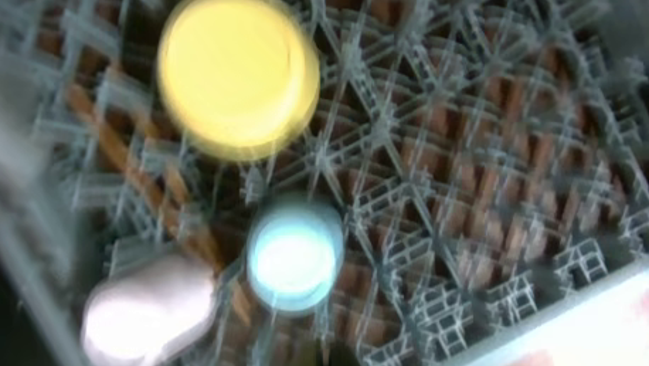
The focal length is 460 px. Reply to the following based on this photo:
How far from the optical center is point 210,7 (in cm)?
31.2

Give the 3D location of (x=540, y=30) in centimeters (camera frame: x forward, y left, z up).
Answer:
(38.3, -17.9, 12.6)

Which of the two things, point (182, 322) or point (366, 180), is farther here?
point (366, 180)

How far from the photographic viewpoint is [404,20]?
0.396 m

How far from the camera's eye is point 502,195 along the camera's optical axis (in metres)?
0.390

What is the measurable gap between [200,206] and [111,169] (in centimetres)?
8.5

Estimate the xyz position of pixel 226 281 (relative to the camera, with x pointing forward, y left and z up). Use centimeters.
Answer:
(39.6, 8.5, -8.5)

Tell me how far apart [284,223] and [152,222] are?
0.154m

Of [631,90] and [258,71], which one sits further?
[631,90]

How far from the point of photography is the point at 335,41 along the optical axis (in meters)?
0.392

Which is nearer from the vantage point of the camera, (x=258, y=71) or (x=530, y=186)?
(x=258, y=71)

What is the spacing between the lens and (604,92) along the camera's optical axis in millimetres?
375

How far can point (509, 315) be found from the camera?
1.250 feet

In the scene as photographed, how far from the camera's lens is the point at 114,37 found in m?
0.398

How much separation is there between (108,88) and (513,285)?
0.386 metres

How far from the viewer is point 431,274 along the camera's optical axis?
39.5 centimetres

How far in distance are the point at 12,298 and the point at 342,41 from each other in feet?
1.232

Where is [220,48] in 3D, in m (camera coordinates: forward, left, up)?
(0.312, 0.070, 0.091)

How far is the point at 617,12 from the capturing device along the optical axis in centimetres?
35.9

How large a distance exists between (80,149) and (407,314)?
1.045 feet

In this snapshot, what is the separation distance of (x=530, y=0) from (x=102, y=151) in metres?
0.384
